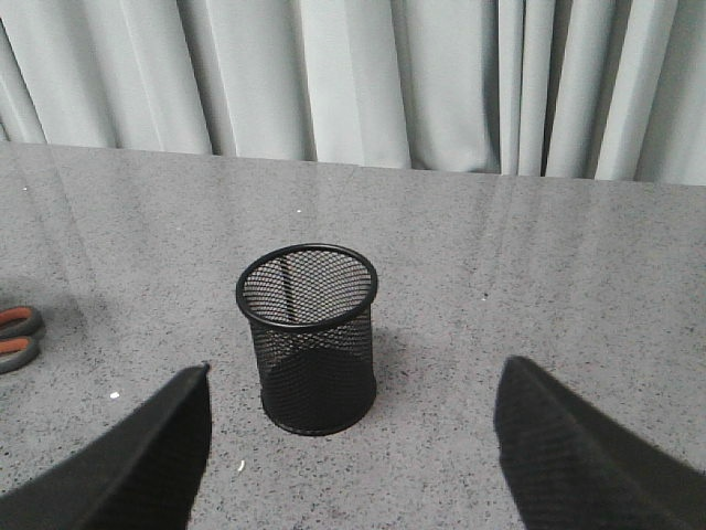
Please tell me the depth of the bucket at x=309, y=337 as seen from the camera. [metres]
Its depth is about 0.309 m.
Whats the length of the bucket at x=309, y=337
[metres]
It's about 0.127 m long.
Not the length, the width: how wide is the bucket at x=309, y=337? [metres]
Just about 0.075 m.
